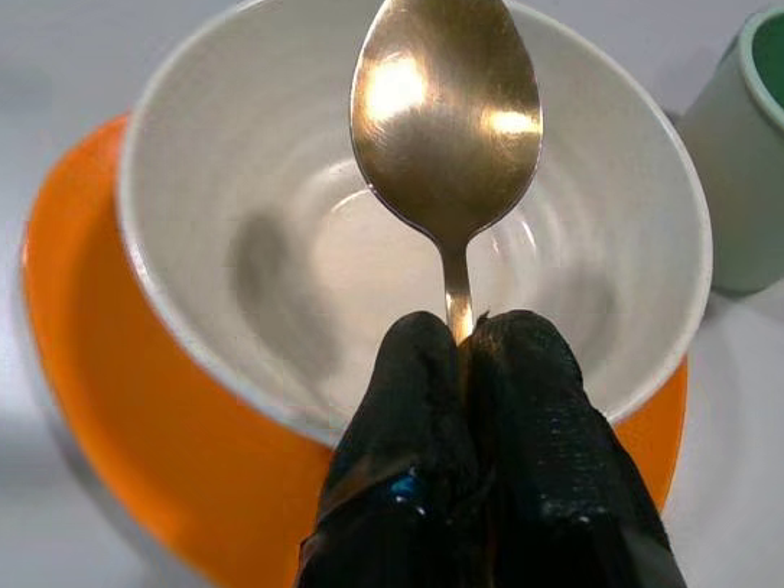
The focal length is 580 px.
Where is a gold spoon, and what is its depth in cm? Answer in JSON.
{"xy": [449, 104], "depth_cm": 12.0}
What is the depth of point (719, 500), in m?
0.202
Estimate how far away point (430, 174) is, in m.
0.121
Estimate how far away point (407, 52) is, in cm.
11.9
